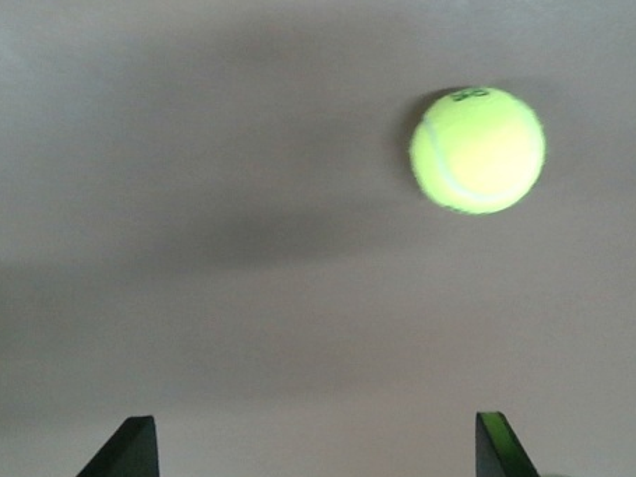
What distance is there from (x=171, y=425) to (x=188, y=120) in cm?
24.1

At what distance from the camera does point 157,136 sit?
33.6 cm

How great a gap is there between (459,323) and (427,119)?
0.496 feet

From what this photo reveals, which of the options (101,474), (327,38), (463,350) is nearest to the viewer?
(101,474)

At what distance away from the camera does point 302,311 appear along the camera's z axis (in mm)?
374

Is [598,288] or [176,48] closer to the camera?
[176,48]

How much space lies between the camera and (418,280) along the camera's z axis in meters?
0.354

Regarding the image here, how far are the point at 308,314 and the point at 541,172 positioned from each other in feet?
0.583

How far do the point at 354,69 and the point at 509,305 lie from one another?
0.183 m

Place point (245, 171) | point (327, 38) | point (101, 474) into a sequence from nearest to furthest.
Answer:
point (101, 474) < point (327, 38) < point (245, 171)

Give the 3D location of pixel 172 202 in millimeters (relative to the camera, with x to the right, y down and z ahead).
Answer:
(-93, -23, 353)

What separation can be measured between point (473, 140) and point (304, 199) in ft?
0.389

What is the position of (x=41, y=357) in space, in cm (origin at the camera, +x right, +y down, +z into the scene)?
(-20.6, 8.9, 41.8)

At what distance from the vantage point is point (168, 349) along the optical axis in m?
0.400

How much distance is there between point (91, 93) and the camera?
33.0cm

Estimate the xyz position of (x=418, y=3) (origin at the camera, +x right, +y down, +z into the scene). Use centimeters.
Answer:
(5.5, -12.7, 28.7)

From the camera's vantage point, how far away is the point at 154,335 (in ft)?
1.302

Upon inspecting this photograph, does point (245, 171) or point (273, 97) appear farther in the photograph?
point (245, 171)

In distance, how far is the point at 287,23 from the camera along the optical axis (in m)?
0.300

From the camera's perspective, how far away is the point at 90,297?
0.390m

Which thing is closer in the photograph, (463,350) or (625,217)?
(625,217)

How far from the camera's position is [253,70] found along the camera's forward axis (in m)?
0.313

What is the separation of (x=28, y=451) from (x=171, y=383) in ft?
0.494
